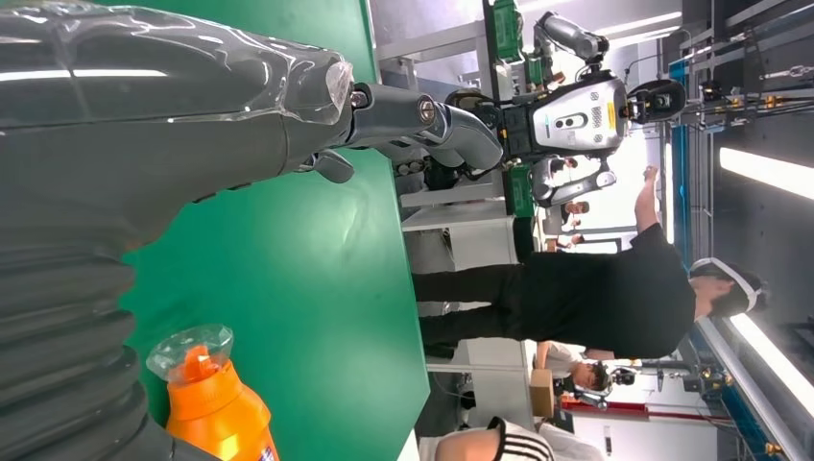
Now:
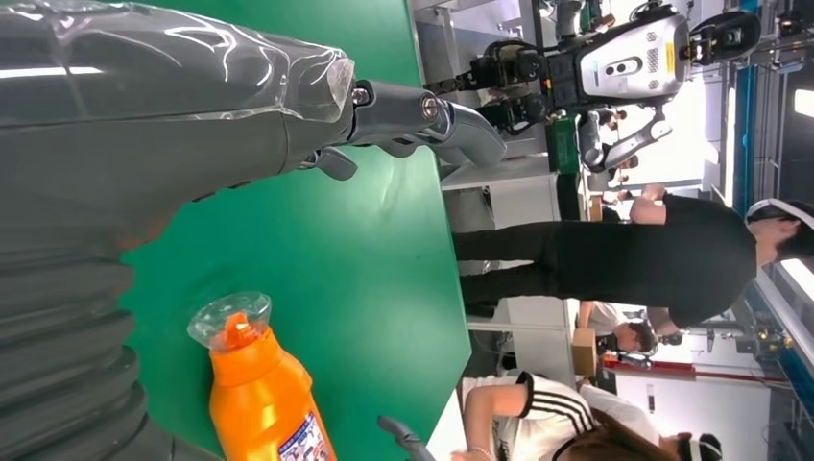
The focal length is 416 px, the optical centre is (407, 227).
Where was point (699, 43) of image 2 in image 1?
[635, 104]
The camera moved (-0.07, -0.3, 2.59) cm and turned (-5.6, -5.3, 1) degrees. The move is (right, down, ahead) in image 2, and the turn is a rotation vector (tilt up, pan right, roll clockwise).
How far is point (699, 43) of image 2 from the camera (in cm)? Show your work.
In image 1: (635, 104)
Lens distortion: small
Corrected for the turn = (635, 104) rotated by (5.6, 5.3, -1) degrees = (695, 45)
Parallax in x = 695 - 699 = -4 px, too small to triangulate
Depth by eye ≈ 138.5 cm
